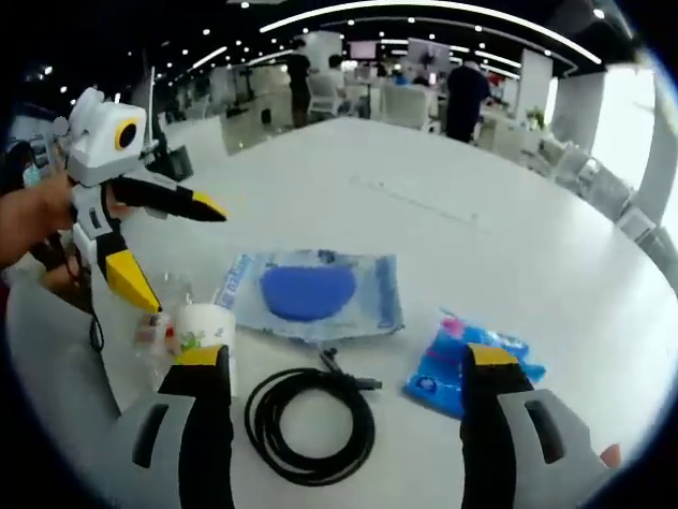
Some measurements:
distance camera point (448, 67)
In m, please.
2.036
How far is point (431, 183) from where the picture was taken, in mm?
465
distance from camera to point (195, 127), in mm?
1425
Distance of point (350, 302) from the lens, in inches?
9.5
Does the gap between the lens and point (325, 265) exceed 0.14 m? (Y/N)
Y
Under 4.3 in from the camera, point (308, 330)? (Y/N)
N
